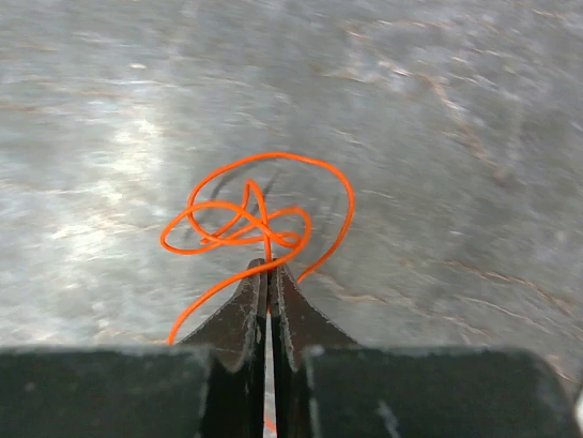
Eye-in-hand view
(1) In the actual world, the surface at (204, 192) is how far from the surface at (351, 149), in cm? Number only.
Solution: 6.0
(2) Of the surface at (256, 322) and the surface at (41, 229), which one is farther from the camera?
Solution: surface at (41, 229)
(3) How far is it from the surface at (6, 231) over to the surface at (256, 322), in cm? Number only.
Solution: 12.9
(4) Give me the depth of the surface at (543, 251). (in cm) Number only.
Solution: 17.3
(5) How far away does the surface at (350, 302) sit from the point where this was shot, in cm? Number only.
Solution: 17.1
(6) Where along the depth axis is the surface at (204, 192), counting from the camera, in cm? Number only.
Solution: 16.4
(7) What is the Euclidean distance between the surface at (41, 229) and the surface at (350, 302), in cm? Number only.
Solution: 12.8
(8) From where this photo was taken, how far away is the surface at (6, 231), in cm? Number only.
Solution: 16.2
